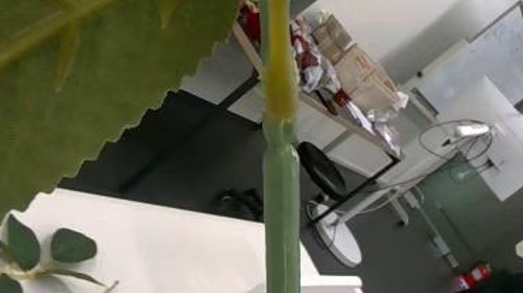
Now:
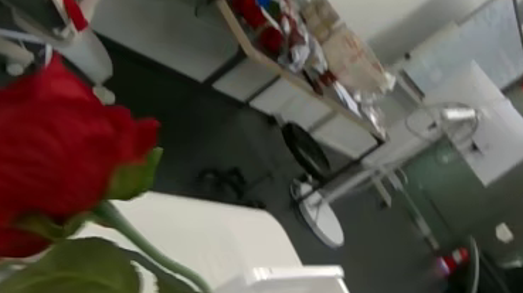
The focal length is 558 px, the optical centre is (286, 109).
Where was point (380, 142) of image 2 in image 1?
[395, 160]
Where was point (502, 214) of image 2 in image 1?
[521, 231]
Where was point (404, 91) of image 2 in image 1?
[417, 109]
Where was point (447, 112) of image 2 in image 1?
[461, 129]
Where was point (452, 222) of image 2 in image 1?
[471, 240]
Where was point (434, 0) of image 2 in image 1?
[444, 19]
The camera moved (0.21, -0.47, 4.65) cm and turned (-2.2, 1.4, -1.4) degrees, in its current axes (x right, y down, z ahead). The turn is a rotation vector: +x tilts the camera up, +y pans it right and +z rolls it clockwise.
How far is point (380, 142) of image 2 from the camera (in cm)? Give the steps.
In image 1: (395, 160)
Lens distortion: small
With the camera's turn undone = (395, 160) rotated by (2.2, -1.4, 1.4) degrees = (380, 141)
Shift in y = 141 − 142 = -1 px, too small to triangulate
Estimated depth ≈ 316.2 cm
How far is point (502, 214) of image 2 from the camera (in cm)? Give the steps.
In image 1: (521, 231)
Lens distortion: small
With the camera's turn undone = (521, 231) rotated by (2.2, -1.4, 1.4) degrees = (501, 213)
Shift in x = 501 − 502 = -1 px, too small to triangulate
Estimated depth ≈ 579.1 cm
